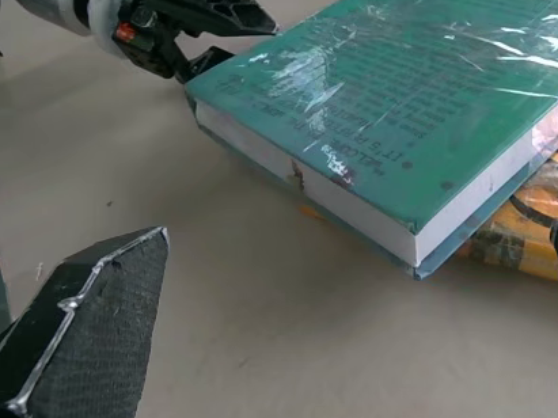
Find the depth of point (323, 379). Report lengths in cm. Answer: ~21.8 cm
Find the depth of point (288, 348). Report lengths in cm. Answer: ~23.0 cm
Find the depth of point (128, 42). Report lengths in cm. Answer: ~32.5 cm
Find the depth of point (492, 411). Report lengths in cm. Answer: ~19.4 cm
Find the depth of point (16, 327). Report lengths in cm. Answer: ~6.7 cm
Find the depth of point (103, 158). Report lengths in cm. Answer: ~35.3 cm
